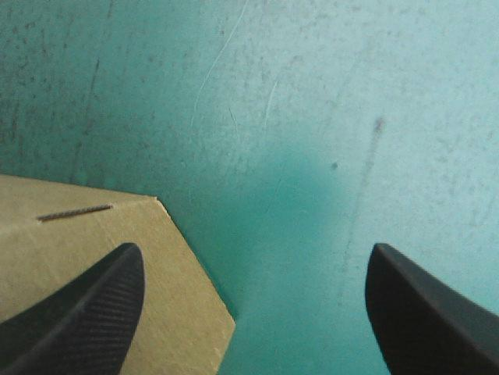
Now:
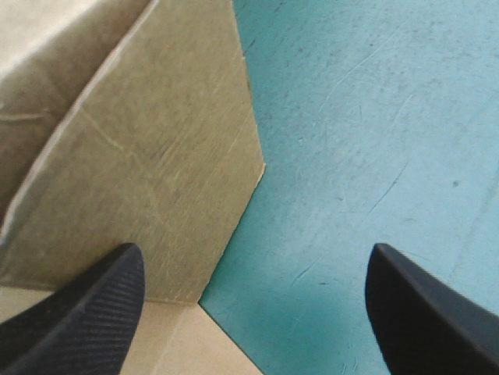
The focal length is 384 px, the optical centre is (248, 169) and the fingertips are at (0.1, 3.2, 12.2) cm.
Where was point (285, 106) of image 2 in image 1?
[156, 129]
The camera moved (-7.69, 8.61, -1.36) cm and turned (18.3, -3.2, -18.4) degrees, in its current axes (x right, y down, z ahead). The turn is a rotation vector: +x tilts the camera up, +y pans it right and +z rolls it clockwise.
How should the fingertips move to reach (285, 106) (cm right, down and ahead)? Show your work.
In image 1: (156, 129)
Lens distortion: small
With the camera's turn undone = (156, 129) rotated by (-18.3, 3.2, 18.4) degrees = (175, 227)
Parallax in y = 227 - 106 = 121 px
Pixels from centre = 227 - 169 = 58 px
Depth = (focal length * move down - pixels from centre * move ahead) / parallax = (384 * 8.61 - 58 * (-1.36)) / 121 = (3306.24 - (-78.88)) / 121 = 3385.12 / 121 = 28.0 cm
Right of the camera = (x - centre x) * depth / focal length = (285 - 248) * 28.0 / 384 = 2.7 cm
Down from the camera = (y - centre y) * depth / focal length = (106 - 169) * 28.0 / 384 = -4.6 cm
From the fingertips = (right, down, depth) - fingertips = (2.7, -4.6, 28.0) - (0.1, 3.2, 12.2) = (2.6, -7.8, 15.8) cm
Between the fingers? no
